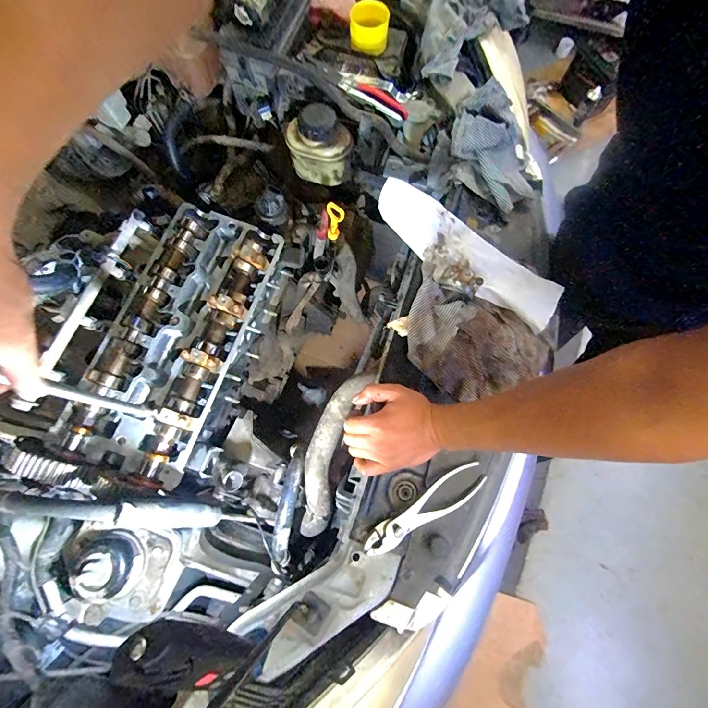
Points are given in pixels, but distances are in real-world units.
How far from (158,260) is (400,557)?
585mm

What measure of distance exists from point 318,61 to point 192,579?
987 millimetres

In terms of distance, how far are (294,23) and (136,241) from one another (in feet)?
1.604

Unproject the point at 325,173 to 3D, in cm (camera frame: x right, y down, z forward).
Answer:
(-5.3, -33.5, 66.4)

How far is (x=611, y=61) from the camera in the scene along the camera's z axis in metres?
1.558

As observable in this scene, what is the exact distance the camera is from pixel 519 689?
106.6 cm

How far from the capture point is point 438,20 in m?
0.644

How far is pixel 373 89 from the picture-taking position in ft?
2.117

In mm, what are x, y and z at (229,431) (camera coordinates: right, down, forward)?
(-251, 155, 721)

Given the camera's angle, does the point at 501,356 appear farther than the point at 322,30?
No

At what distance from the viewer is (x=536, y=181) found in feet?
2.249

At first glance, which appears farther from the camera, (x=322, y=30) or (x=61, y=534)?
(x=322, y=30)

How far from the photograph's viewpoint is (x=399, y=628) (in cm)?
46.7

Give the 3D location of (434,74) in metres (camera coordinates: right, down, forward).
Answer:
(0.144, -0.496, 0.636)

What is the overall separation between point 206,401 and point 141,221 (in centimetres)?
32.8

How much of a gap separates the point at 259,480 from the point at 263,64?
0.757m

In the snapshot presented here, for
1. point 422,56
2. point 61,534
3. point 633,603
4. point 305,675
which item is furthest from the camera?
point 633,603

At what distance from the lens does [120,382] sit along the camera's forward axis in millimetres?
543

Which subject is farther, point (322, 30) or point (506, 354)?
point (322, 30)

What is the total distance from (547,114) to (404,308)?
69.49 inches

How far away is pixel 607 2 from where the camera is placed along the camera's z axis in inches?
61.74

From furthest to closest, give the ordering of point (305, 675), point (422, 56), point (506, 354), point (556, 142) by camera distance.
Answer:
point (556, 142), point (422, 56), point (506, 354), point (305, 675)

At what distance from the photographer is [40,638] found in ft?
1.462
